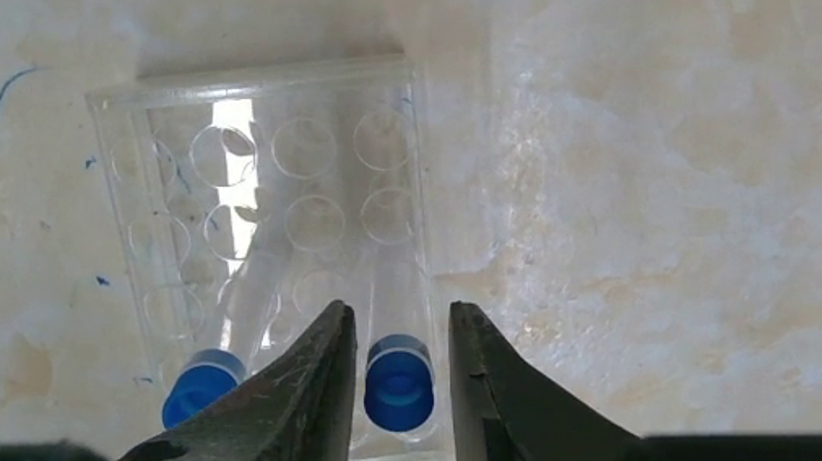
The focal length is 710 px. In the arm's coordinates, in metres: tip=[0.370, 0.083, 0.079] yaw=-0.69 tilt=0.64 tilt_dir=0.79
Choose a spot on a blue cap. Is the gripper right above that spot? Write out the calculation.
Blue cap: pixel (397, 400)
Going straight down, the gripper lands at: (405, 314)
Gap right in the picture ~ -0.003 m
Gap up in the picture ~ -0.008 m
Picture right, in the arm's axes = (cos(yaw), sin(yaw)) = (cos(-0.69), sin(-0.69)) = (0.771, -0.637)
Picture up, in the arm's axes = (-sin(yaw), cos(yaw)) = (0.637, 0.771)
Move = gap right * picture right + gap up * picture up = -0.003 * (0.771, -0.637) + (-0.008) * (0.637, 0.771) = (-0.007, -0.004) m
New position = tip + move = (0.370, 0.083) + (-0.007, -0.004) = (0.363, 0.079) m
Length of the move = sqrt((-0.007)**2 + (-0.004)**2) = 0.008 m
Lined up (within 0.02 m)? 0.008 < 0.02, so yes
